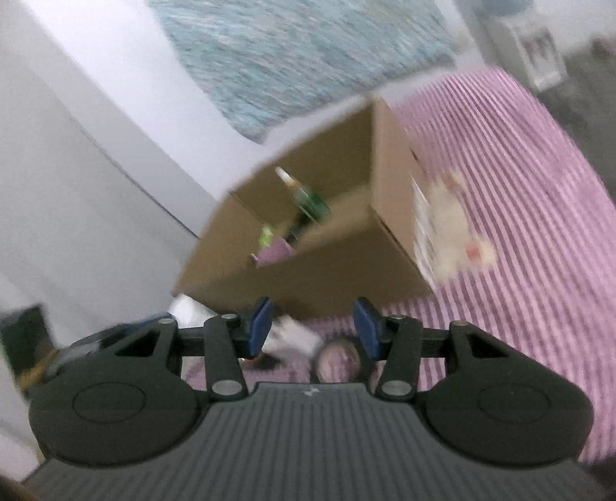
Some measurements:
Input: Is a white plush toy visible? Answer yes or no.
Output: Yes.
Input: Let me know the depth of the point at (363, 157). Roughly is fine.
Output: 40 centimeters.
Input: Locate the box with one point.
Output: (327, 269)
